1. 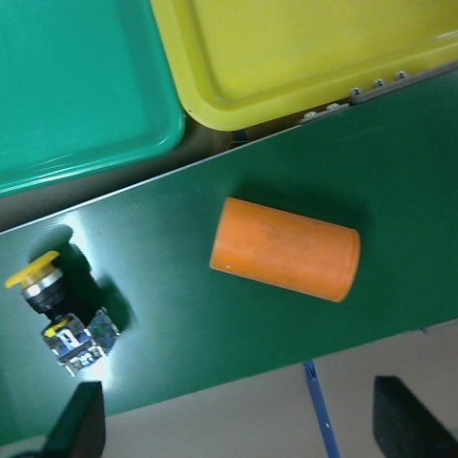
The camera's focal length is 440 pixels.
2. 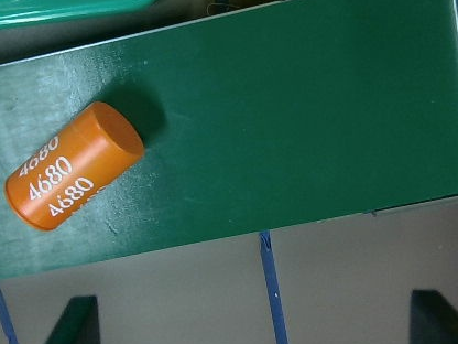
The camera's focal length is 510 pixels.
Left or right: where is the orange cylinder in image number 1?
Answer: right
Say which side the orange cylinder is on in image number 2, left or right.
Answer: left
